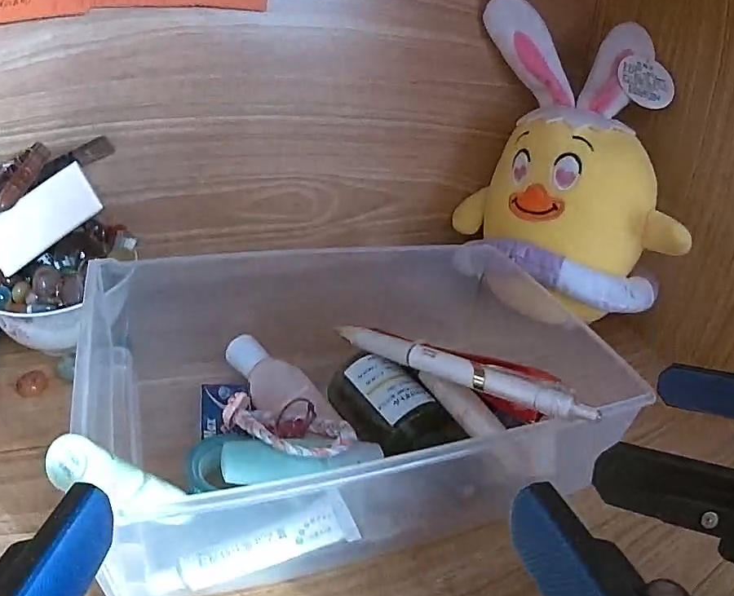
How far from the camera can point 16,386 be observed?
0.801 feet

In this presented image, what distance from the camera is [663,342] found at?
39.9 cm

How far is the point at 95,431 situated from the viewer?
159 millimetres

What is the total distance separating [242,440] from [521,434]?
11.6 centimetres

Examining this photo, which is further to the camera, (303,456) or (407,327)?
(407,327)

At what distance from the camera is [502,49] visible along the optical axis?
381 millimetres

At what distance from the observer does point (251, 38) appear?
31.1 centimetres

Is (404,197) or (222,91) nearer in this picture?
(222,91)

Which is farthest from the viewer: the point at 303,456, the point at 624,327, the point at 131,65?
the point at 624,327

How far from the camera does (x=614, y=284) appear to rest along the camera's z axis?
0.32 meters

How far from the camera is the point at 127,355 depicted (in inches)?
10.54

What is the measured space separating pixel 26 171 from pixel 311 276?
0.581 ft

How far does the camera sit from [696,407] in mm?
181

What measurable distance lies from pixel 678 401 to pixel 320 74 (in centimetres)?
31.3

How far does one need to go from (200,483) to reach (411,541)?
0.10 metres

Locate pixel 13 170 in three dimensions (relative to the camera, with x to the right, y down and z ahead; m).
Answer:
(-0.213, -0.085, 0.247)

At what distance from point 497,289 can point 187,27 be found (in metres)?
0.27

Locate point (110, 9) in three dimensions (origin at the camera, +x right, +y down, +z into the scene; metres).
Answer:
(-0.158, -0.194, 0.257)

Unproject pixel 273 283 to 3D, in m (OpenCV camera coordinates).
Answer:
(-0.053, -0.009, 0.284)

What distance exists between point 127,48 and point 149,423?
9.49 inches

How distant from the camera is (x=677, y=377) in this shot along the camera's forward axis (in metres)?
0.19

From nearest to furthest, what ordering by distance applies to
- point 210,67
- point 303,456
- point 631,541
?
point 303,456 < point 631,541 < point 210,67

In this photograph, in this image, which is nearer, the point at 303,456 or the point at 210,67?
the point at 303,456
